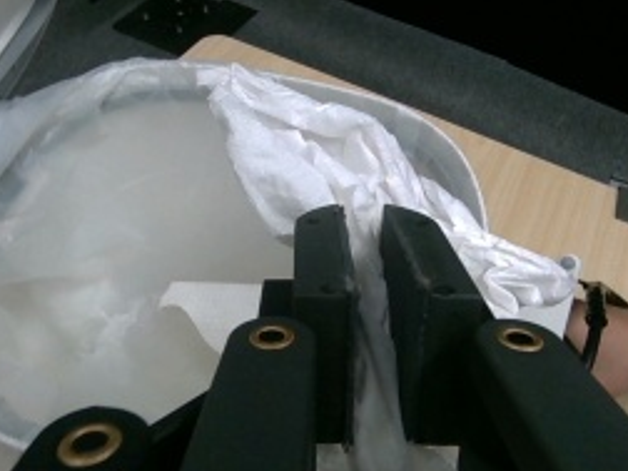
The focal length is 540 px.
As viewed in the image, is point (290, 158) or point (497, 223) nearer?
point (290, 158)

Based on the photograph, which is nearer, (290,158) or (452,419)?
(452,419)

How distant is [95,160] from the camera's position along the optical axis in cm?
26.8

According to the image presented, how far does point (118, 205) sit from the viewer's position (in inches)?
11.37

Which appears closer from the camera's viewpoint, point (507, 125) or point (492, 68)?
point (507, 125)

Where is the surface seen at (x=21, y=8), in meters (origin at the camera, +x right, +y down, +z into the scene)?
(-0.124, -0.096, 0.225)

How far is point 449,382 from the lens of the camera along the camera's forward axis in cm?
8.0

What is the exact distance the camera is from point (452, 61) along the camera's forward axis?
169.3 cm

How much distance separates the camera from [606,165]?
1464 mm

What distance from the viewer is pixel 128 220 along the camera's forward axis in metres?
0.297

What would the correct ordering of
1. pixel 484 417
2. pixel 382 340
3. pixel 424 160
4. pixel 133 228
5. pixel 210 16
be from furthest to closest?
pixel 210 16, pixel 133 228, pixel 424 160, pixel 382 340, pixel 484 417

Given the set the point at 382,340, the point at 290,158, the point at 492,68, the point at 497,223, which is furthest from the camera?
the point at 492,68

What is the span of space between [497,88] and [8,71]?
5.272 feet

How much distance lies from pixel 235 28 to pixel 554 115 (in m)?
1.039

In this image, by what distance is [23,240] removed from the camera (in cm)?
22.2

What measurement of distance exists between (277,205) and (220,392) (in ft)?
0.209

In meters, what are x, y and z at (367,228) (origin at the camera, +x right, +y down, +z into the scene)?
(0.011, -0.002, 0.111)

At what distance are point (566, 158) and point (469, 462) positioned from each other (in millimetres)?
1568

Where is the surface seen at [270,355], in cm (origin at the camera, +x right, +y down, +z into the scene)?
(-0.5, 1.5, 6.7)

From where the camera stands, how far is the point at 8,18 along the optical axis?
0.717ft

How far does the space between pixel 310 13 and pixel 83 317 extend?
1735mm

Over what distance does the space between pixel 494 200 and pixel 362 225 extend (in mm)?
454

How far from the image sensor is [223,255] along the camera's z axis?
1.066ft
